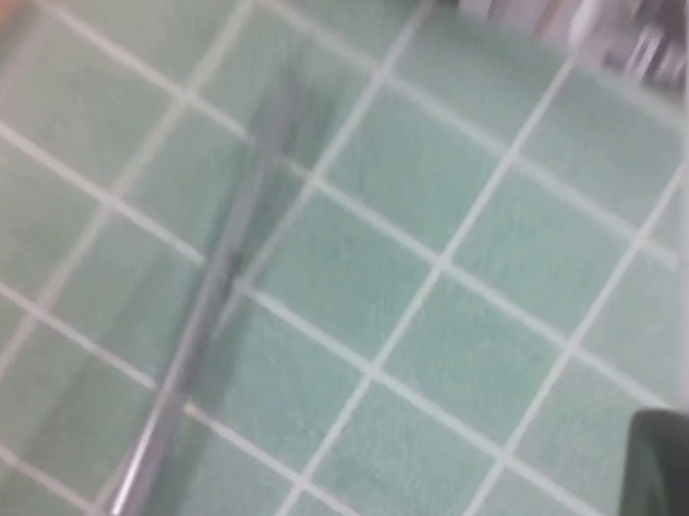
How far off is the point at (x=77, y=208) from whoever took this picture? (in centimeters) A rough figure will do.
29 centimeters

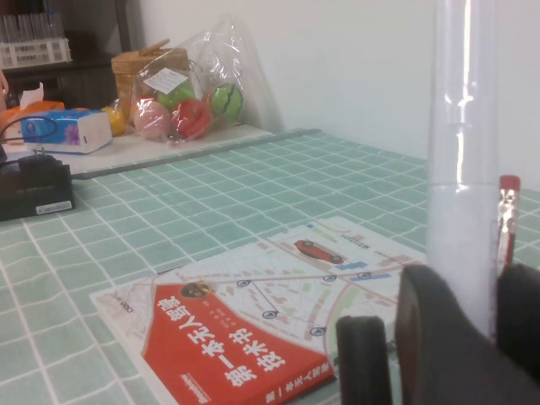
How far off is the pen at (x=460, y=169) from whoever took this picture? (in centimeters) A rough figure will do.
11 centimeters

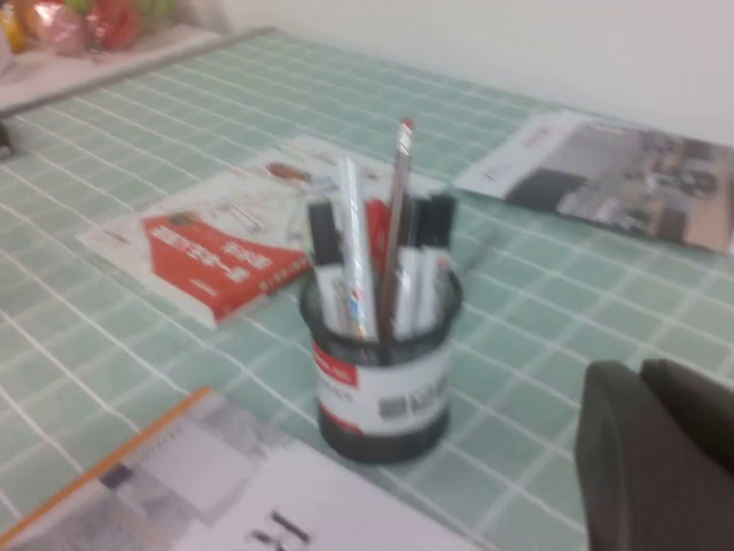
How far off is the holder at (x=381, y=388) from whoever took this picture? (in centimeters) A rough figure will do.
37 centimeters

